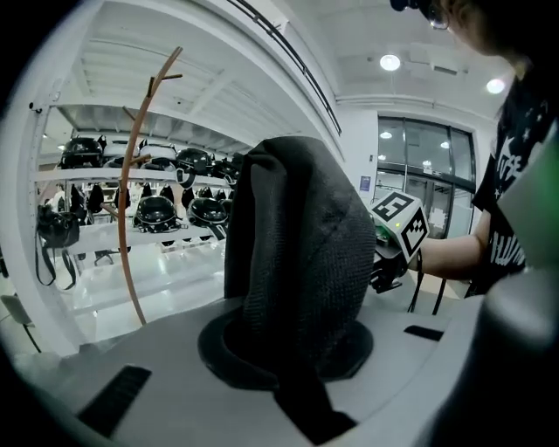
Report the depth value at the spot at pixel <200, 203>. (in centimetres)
That's 113.0 centimetres.

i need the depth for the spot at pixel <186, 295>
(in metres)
Somewhere near 1.262 metres.

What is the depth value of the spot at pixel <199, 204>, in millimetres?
It's roughly 1128 millimetres from the lens.

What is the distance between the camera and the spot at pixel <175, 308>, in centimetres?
Somewhere near 107.0 centimetres.

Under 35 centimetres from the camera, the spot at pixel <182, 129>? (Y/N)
N

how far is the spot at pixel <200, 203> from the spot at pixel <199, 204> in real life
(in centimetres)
The distance is about 1.2 centimetres.

